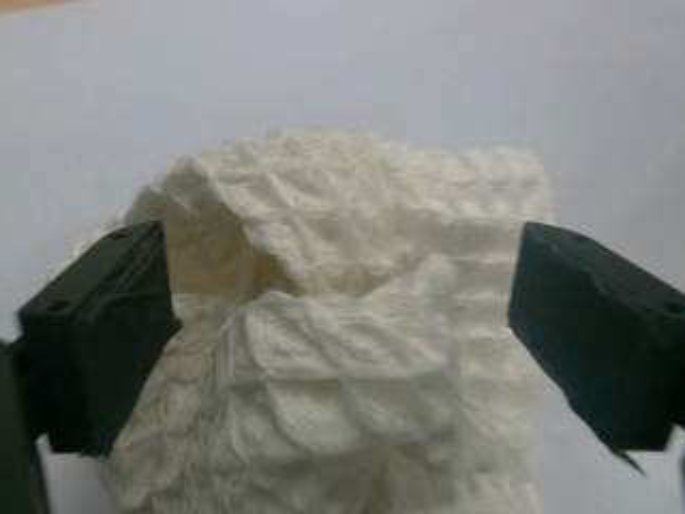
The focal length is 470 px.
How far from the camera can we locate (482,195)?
121 millimetres

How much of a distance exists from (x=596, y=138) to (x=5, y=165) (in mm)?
258

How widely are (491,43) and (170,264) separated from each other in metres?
0.226

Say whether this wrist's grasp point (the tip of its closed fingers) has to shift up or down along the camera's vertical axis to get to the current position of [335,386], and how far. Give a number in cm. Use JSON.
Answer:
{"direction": "down", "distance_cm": 1.8}

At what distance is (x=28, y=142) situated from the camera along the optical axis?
0.598 feet

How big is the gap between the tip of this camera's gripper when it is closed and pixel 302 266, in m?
0.023

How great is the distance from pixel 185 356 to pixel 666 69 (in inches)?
11.56

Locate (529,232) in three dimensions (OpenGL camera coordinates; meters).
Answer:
(0.038, 0.005, -0.098)

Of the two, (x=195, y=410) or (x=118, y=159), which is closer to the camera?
(x=195, y=410)

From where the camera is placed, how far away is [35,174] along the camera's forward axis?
17.4cm

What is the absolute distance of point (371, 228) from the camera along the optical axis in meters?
0.102

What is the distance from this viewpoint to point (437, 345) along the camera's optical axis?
0.078m

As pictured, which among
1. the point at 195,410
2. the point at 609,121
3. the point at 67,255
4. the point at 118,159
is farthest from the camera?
the point at 609,121

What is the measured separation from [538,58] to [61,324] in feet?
0.874

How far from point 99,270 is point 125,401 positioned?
0.022 m

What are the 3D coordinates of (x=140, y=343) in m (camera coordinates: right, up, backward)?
(-0.035, -0.015, -0.078)

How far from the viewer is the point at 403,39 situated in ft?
0.819

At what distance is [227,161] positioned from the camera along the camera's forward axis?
9.8cm

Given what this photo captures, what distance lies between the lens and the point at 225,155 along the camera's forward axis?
0.099 meters

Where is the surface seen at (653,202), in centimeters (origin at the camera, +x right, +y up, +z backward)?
(13.4, 2.4, -20.8)

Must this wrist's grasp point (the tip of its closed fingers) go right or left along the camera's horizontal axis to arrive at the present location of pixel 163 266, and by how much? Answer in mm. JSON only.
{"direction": "left", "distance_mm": 37}

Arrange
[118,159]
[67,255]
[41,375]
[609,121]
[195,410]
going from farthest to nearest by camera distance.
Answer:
[609,121], [118,159], [67,255], [195,410], [41,375]

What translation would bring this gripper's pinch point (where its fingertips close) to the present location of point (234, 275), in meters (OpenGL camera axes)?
(-0.029, -0.002, -0.002)

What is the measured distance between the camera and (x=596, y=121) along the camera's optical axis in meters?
0.233

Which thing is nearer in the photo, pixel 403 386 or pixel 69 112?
pixel 403 386

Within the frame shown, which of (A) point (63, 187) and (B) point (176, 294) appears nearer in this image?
(B) point (176, 294)

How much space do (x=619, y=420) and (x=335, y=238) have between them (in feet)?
0.192
